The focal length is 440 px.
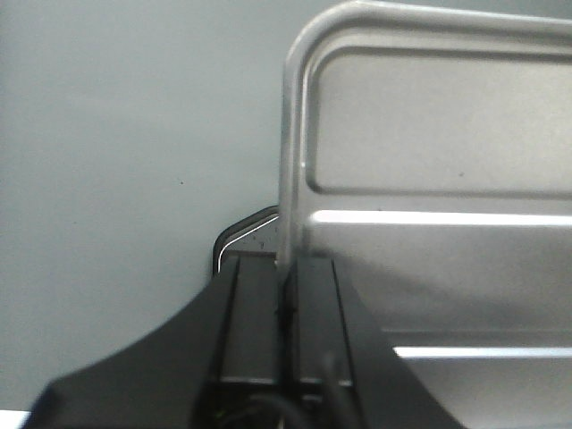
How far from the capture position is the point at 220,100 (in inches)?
36.52

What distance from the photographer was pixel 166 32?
0.883 meters

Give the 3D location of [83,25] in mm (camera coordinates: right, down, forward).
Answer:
(-388, -346, 894)

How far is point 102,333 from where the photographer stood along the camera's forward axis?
1279 millimetres

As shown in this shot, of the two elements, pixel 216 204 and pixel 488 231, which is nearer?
pixel 488 231

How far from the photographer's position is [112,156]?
0.909 metres

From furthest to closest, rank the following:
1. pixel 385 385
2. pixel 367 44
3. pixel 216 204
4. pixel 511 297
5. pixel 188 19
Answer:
pixel 216 204 > pixel 188 19 > pixel 511 297 > pixel 367 44 > pixel 385 385

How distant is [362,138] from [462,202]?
0.036m

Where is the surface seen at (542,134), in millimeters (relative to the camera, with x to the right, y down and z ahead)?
(77, -18, 127)

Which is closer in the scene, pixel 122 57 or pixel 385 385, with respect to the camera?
pixel 385 385

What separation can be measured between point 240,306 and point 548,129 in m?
0.101

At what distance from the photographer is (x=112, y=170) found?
911 mm

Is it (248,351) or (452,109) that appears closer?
(248,351)

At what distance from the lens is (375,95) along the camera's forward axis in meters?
0.120

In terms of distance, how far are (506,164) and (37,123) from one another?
3.182 ft

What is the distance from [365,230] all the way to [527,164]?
51 mm

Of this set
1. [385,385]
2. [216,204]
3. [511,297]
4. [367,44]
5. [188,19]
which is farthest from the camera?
[216,204]

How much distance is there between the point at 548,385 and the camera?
0.147 m

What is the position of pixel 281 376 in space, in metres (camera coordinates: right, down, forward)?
(0.001, 0.034, 0.082)

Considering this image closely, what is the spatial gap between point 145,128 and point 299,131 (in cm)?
83.8

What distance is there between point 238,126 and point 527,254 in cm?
86.0

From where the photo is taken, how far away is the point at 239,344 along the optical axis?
0.086 m

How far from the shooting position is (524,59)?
0.123m
